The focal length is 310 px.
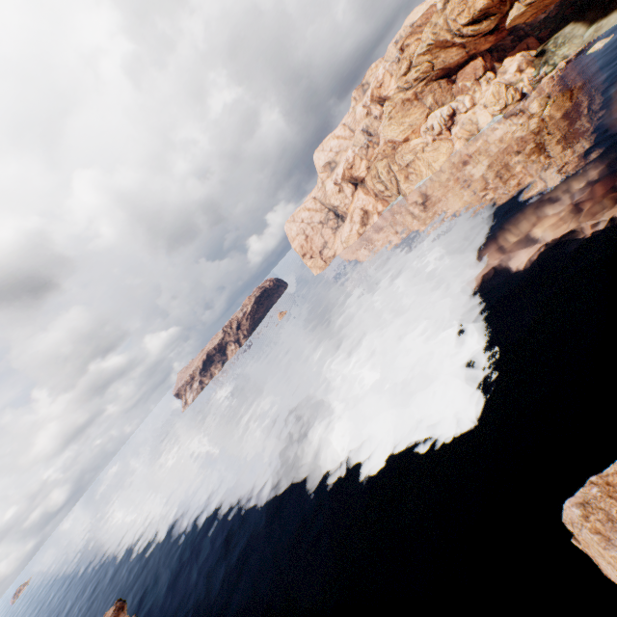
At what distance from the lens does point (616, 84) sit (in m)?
52.9

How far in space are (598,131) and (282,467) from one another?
73.3m

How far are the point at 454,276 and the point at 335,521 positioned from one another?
39962mm

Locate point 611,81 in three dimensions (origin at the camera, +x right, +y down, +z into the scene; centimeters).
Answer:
(5384, -4032, 5478)

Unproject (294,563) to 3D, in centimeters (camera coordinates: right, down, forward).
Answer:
(-163, 2973, 3597)

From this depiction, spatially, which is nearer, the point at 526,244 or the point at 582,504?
the point at 582,504

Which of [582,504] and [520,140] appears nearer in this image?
[582,504]

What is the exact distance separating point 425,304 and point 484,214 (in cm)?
2210

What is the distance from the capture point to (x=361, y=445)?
40875mm

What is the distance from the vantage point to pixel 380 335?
5769cm

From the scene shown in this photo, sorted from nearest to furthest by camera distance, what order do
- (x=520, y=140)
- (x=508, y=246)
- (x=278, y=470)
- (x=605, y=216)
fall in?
(x=605, y=216), (x=508, y=246), (x=278, y=470), (x=520, y=140)

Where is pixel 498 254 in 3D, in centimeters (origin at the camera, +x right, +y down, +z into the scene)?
(2831, -796, 4588)

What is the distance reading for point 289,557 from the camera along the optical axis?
37188 mm

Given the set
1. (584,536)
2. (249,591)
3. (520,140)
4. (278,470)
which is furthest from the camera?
(520,140)

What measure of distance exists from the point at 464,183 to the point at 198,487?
334ft

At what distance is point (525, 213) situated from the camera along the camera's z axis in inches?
1879

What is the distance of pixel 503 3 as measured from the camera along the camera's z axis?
257 ft

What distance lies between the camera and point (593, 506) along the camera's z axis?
1850 cm

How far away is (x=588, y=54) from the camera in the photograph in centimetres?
7175

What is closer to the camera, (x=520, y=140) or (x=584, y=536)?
(x=584, y=536)

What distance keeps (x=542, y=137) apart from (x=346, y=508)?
7524 cm

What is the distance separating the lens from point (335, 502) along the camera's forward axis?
37375 millimetres

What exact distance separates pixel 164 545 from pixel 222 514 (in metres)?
24.6
